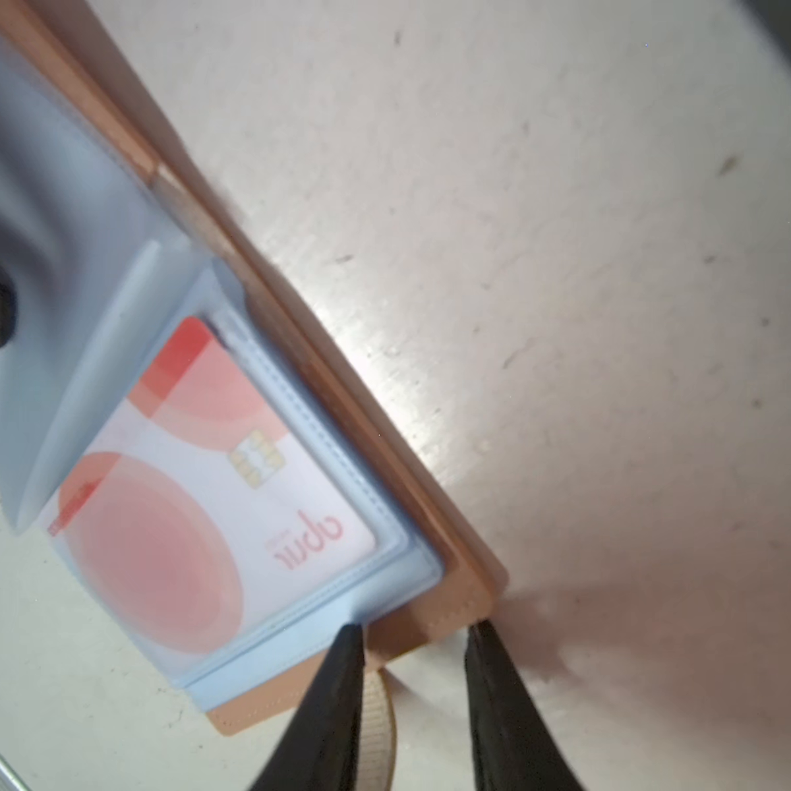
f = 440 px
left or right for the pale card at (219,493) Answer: Looks like left.
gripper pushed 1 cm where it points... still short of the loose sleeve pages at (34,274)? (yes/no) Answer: yes
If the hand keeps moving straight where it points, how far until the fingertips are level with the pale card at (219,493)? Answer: 0.5 in.
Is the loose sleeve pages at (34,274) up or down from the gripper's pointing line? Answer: To aim directly at the loose sleeve pages at (34,274), the end effector must shift, in its own frame, up.
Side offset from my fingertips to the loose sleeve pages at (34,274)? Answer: For the loose sleeve pages at (34,274): 3.2 in to the left.
